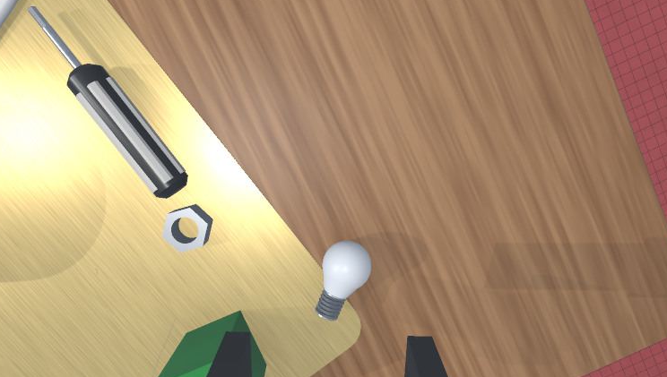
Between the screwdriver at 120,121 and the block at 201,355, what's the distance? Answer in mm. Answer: Straight line: 106 mm.
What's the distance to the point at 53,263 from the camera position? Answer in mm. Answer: It's roughly 188 mm from the lens.
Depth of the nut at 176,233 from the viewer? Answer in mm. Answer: I'd say 183 mm.
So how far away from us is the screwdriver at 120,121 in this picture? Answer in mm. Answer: Estimated at 163 mm.
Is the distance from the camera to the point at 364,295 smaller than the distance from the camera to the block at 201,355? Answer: No
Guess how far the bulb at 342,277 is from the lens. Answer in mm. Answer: Around 173 mm.
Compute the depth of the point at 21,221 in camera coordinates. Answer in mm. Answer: That's 184 mm.
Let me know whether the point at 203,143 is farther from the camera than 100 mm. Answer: Yes
